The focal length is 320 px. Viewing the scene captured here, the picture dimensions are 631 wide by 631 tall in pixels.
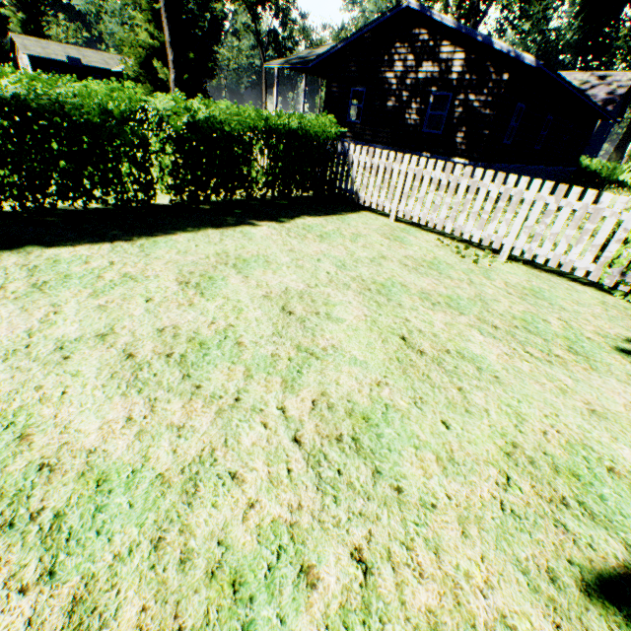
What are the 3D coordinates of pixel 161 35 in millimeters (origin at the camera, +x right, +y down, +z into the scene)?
(-11462, -20837, 23438)

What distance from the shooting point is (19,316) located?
2768 millimetres

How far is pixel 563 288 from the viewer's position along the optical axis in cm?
501

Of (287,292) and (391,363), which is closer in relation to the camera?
(391,363)

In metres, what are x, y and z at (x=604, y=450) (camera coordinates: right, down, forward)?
(2.11, 0.98, 2.30)

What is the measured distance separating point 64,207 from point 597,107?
26.8m

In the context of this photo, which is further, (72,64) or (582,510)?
(72,64)

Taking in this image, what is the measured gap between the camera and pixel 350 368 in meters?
2.73

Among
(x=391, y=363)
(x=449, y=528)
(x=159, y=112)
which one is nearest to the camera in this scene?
(x=449, y=528)

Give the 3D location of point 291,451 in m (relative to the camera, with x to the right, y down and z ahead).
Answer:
(-0.15, 0.85, 1.98)

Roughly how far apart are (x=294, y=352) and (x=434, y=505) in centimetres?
153

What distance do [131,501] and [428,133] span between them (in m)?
17.8

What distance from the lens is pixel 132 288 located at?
3408 mm

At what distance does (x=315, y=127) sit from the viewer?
24.4 feet

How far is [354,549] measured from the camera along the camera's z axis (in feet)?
5.13

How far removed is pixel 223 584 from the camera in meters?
1.39

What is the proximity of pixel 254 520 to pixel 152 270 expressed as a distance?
10.4ft

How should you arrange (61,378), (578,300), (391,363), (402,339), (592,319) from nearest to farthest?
1. (61,378)
2. (391,363)
3. (402,339)
4. (592,319)
5. (578,300)

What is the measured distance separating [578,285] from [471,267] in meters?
1.74

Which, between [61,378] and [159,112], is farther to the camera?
[159,112]

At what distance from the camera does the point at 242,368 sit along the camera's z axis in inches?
101

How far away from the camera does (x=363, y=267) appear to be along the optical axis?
4.72m

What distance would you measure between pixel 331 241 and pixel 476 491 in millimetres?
4452
